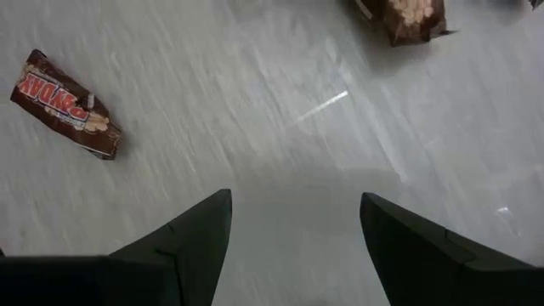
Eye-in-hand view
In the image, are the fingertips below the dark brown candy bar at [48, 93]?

yes

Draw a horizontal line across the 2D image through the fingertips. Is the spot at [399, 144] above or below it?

above

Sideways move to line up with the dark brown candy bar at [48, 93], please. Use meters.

left by 0.151

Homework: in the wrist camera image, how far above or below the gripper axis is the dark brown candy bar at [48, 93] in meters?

up by 0.031

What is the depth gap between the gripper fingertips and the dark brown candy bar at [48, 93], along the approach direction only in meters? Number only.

0.076

